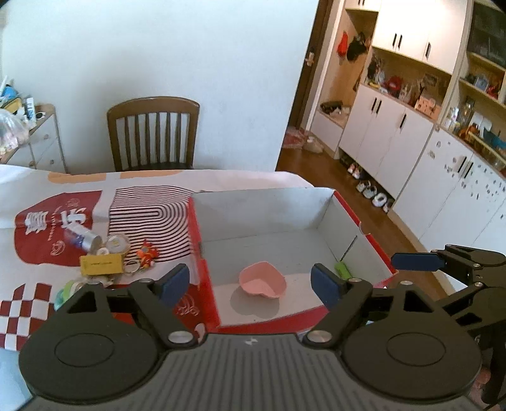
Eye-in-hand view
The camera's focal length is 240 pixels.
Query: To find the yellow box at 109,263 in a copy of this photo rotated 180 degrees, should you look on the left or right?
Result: right
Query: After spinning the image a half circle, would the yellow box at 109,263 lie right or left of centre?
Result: right
